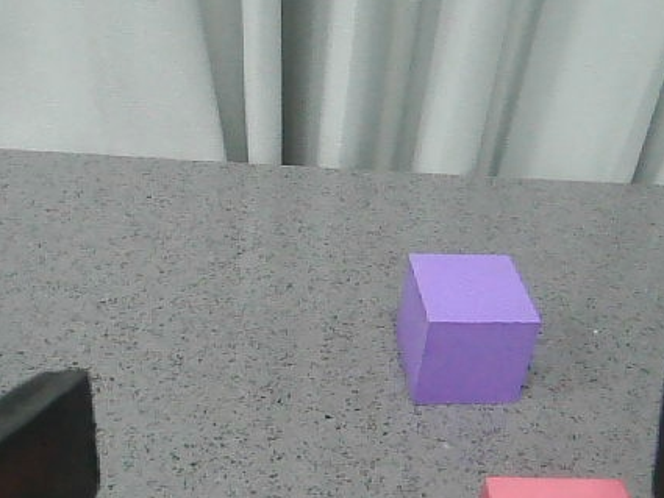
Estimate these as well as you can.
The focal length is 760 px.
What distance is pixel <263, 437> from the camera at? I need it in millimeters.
395mm
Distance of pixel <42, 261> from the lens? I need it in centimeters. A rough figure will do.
50cm
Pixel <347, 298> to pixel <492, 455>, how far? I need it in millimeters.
143mm
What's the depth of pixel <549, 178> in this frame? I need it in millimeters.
667mm
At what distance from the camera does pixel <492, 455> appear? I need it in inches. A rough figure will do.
16in
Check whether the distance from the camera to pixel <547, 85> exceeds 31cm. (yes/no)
yes
